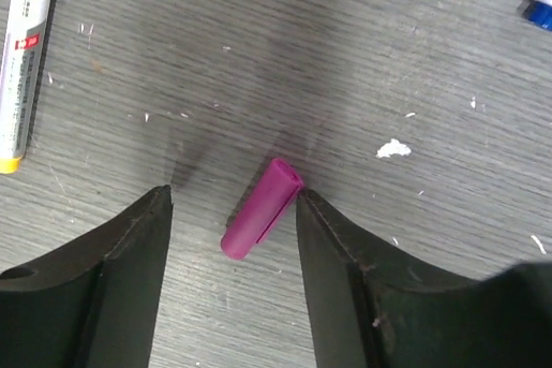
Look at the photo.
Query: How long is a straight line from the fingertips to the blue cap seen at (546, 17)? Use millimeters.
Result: Right now, the blue cap seen at (546, 17) is 105 mm from the gripper tips.
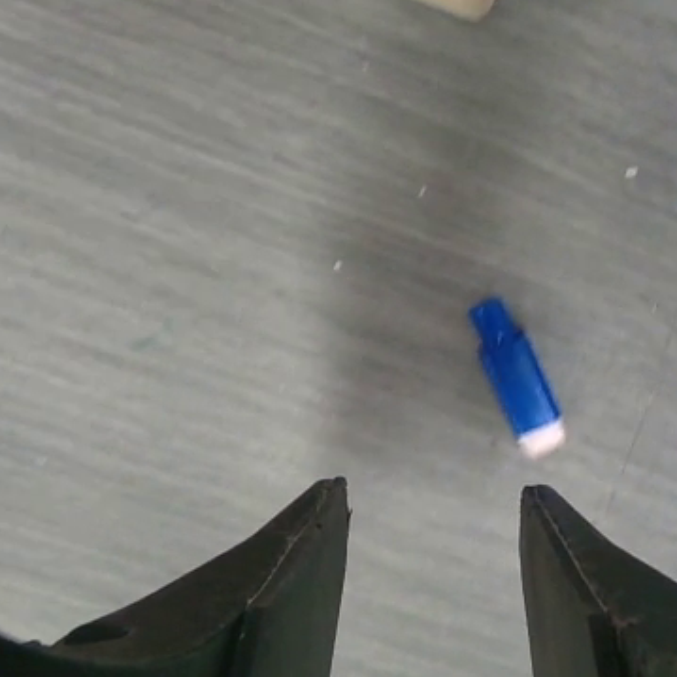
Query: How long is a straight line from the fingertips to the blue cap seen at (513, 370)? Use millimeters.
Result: Right now, the blue cap seen at (513, 370) is 44 mm from the gripper tips.
